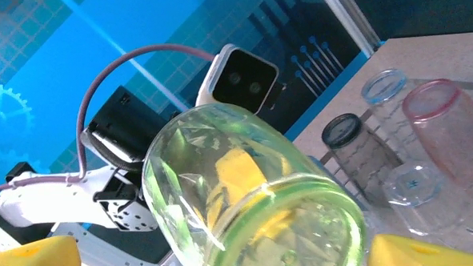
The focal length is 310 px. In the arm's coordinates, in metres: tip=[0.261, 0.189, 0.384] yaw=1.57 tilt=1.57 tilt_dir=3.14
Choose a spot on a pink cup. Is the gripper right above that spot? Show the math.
Pink cup: at (441, 116)
Spot straight below the gripper: (228, 255)
Gap right in the picture ≈ 0.141 m
Gap up in the picture ≈ 0.251 m
Picture right, in the arm's axes = (cos(yaw), sin(yaw)) = (cos(1.57), sin(1.57)) = (0.001, 1.000)
Picture up, in the arm's axes = (-sin(yaw), cos(yaw)) = (-1.000, 0.001)
Move = gap right × picture right + gap up × picture up = 0.141 × (0.001, 1.000) + 0.251 × (-1.000, 0.001) = (-0.251, 0.141) m
Goal = tip + move = (0.261, 0.189) + (-0.251, 0.141) = (0.010, 0.330) m
Length of the move = √((-0.251)² + 0.141²) = 0.288 m
Lined up (within 0.02 m)? 0.288 ≥ 0.02, so no
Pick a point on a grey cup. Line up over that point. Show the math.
Grey cup: at (345, 132)
Spot straight below the gripper: (228, 255)
Gap right in the picture ≈ 0.051 m
Gap up in the picture ≈ 0.324 m
Picture right, in the arm's axes = (cos(yaw), sin(yaw)) = (cos(1.57), sin(1.57)) = (0.001, 1.000)
Picture up, in the arm's axes = (-sin(yaw), cos(yaw)) = (-1.000, 0.001)
Move = gap right × picture right + gap up × picture up = 0.051 × (0.001, 1.000) + 0.324 × (-1.000, 0.001) = (-0.324, 0.051) m
Goal = tip + move = (0.261, 0.189) + (-0.324, 0.051) = (-0.063, 0.240) m
Length of the move = √((-0.324)² + 0.051²) = 0.328 m
Lined up before the move (within 0.02 m)? 0.328 ≥ 0.02, so no
